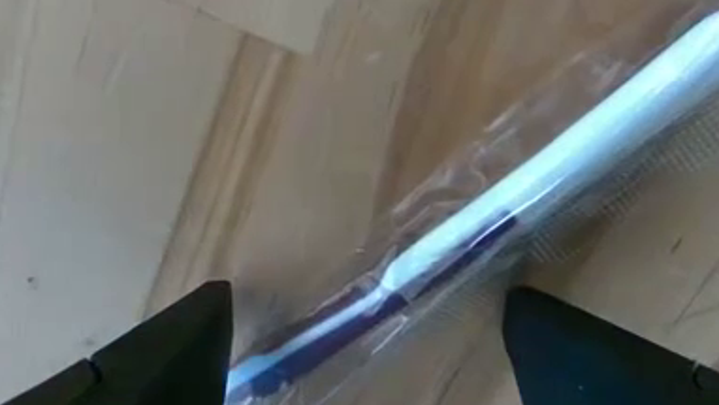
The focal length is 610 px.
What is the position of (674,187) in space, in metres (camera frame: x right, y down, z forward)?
(0.044, -0.002, 0.088)

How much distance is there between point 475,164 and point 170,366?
0.05 m

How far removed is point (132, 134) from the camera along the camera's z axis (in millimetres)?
90

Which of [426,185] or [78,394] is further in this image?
[426,185]

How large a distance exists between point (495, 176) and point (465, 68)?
0.052ft

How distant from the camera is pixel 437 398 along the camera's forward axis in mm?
102

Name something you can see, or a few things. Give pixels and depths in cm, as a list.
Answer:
- wrapped blue-and-white toothbrush [556,153]: 8.7 cm

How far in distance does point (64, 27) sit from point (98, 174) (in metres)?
0.02

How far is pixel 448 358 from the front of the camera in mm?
99

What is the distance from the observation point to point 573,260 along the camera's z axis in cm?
9.3

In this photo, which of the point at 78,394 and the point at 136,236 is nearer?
the point at 78,394

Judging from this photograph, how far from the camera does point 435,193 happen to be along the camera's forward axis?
91mm

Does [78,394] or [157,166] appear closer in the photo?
[78,394]

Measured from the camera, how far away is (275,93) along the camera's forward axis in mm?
88

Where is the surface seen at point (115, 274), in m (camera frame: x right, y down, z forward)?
(-0.041, 0.012, 0.099)

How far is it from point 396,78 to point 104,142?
4.5 cm

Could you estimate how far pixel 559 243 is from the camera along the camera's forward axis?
9.2 centimetres

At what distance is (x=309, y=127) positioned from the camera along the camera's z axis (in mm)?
89
